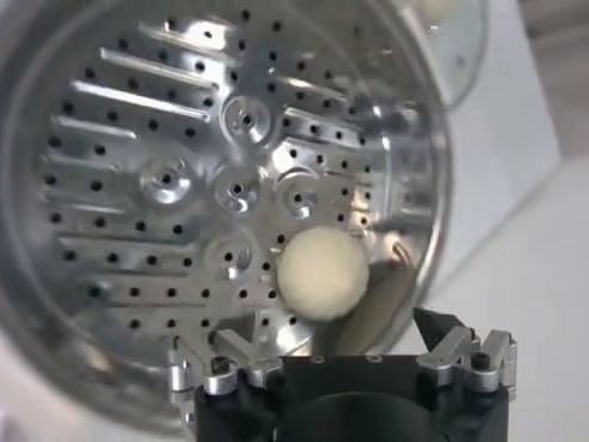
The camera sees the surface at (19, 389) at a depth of 21 cm.
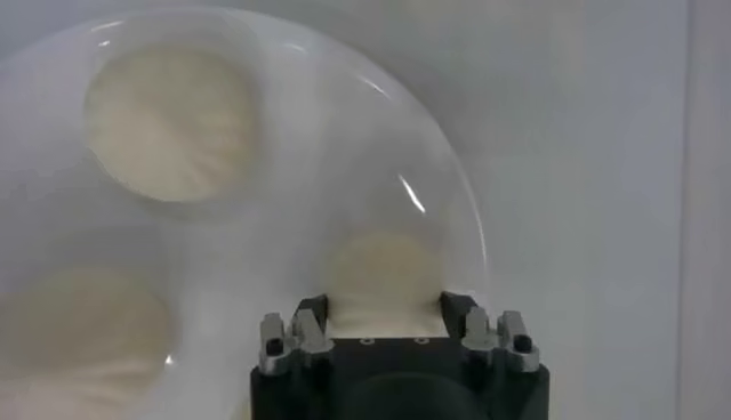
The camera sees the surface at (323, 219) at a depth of 25 cm.
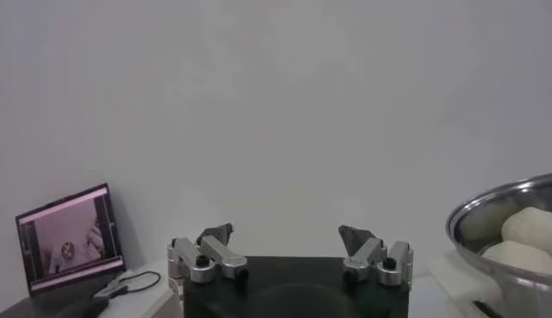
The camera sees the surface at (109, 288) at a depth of 64 cm.
